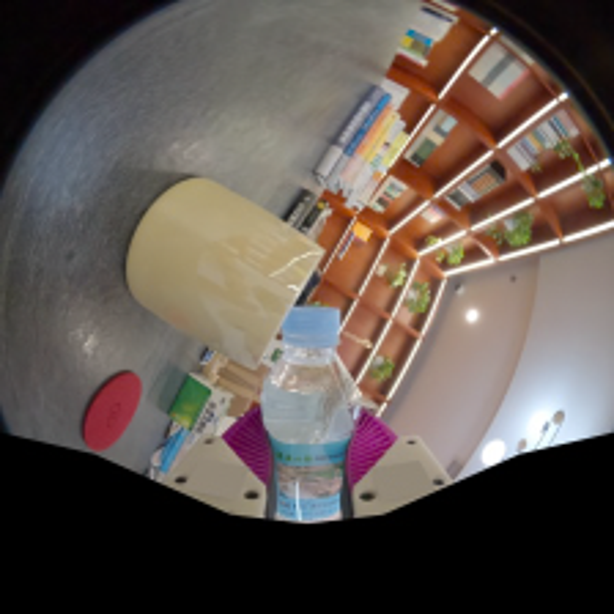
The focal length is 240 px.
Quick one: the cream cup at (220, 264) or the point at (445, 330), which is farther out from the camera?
point at (445, 330)

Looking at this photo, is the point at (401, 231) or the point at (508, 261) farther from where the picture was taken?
point at (401, 231)

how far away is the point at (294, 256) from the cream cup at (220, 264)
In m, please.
0.03

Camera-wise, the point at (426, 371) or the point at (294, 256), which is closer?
point at (294, 256)

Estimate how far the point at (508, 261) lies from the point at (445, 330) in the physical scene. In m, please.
1.05

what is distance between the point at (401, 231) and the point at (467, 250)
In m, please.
0.84

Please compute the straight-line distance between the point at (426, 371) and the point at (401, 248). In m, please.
1.39

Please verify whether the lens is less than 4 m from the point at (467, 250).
Yes.

